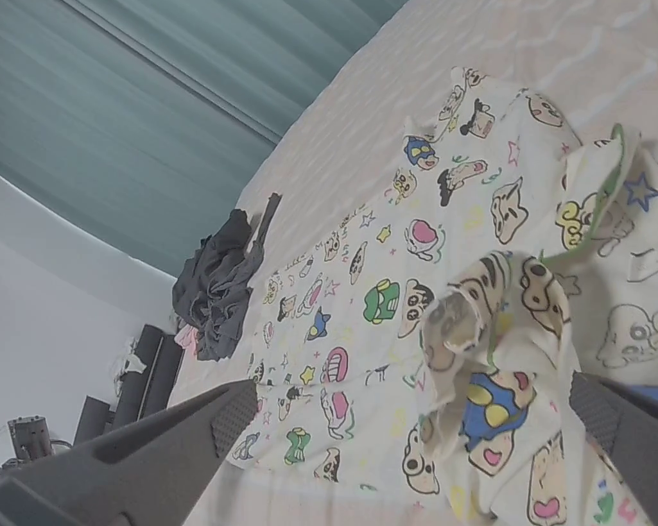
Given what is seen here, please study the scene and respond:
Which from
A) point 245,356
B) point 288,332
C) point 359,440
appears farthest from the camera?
point 245,356

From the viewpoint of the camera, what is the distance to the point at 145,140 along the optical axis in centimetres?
182.0

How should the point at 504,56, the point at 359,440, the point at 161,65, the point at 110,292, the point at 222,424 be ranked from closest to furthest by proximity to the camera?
the point at 222,424 → the point at 359,440 → the point at 504,56 → the point at 161,65 → the point at 110,292

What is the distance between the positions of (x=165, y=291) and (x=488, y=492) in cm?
286.2

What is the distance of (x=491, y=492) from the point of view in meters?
0.148

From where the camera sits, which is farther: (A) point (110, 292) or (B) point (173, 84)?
(A) point (110, 292)

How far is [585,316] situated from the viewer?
157 mm

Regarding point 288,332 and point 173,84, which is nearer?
point 288,332

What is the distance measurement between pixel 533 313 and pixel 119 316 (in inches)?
111.92

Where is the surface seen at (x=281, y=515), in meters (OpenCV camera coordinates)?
(-0.064, 0.279, 0.333)

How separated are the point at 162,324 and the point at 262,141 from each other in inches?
64.37

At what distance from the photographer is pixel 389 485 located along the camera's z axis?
22.1cm

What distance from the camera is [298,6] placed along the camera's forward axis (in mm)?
1248

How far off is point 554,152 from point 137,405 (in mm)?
2675

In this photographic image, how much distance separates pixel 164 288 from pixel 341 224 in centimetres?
258.0

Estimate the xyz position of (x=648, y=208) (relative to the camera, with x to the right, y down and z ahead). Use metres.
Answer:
(0.184, -0.027, 0.136)

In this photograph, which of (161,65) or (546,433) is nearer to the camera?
(546,433)

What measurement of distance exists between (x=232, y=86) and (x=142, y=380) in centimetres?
200.6

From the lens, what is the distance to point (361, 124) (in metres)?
0.655

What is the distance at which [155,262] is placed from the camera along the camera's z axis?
2.625 metres

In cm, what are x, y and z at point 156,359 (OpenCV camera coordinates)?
(-128.2, 71.8, 238.3)

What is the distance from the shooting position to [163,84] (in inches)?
61.29

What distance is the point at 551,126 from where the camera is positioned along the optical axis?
7.70 inches
